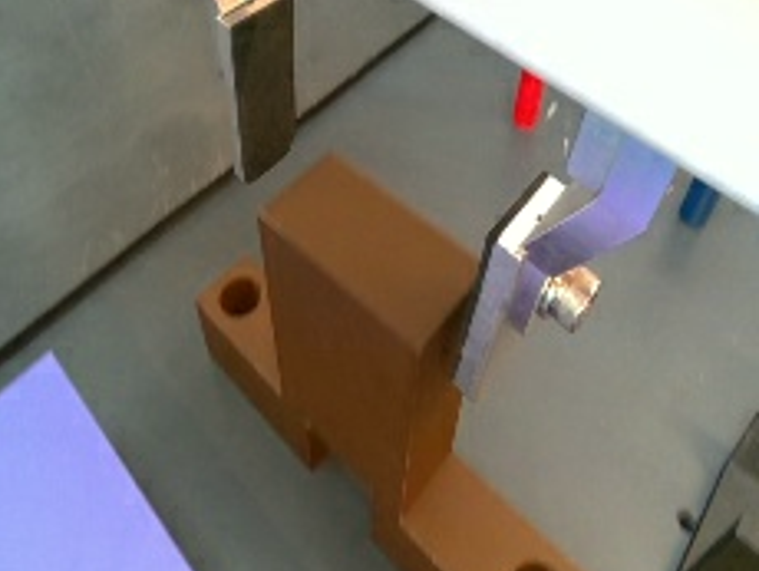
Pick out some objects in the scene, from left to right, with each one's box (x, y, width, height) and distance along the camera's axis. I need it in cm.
1. brown plastic block: [198, 261, 129, 208], 24.7 cm
2. brown plastic block: [261, 158, 214, 367], 13.2 cm
3. red peg: [515, 69, 29, 60], 31.9 cm

